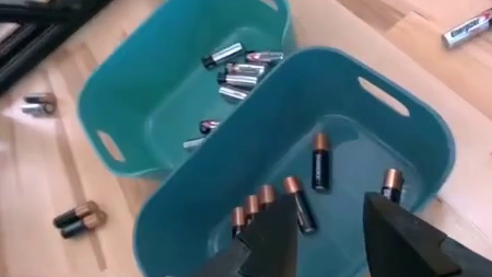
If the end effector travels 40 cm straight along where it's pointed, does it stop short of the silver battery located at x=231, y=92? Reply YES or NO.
NO.

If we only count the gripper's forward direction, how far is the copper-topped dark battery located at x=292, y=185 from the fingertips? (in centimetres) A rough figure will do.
~17 cm.

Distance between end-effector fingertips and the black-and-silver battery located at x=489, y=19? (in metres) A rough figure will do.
~0.28 m.

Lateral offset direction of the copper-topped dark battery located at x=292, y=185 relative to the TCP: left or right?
Left.

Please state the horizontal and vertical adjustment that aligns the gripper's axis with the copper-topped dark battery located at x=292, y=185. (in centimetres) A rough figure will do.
Left: 1 cm, down: 8 cm.

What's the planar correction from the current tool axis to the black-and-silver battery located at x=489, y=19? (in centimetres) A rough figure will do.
Right: 16 cm, up: 5 cm.

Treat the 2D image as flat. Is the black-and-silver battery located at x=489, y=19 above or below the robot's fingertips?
Above.

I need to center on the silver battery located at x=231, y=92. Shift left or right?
Left.

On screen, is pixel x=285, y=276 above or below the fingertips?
Below.

